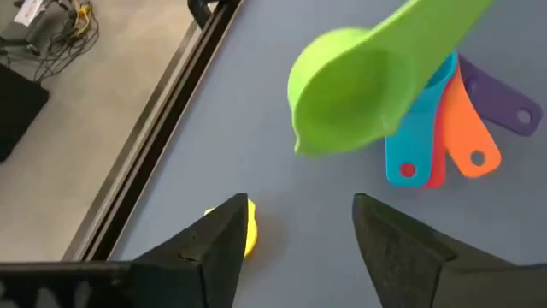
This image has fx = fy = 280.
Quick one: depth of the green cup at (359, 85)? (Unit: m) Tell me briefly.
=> The depth of the green cup at (359, 85) is 0.137 m.
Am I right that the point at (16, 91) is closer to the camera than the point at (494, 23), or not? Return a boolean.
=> false
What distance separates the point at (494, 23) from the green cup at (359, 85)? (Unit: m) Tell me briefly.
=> distance from the point at (494, 23) to the green cup at (359, 85) is roughly 0.248 m
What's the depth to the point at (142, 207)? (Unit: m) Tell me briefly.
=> The distance from the camera to the point at (142, 207) is 0.324 m.
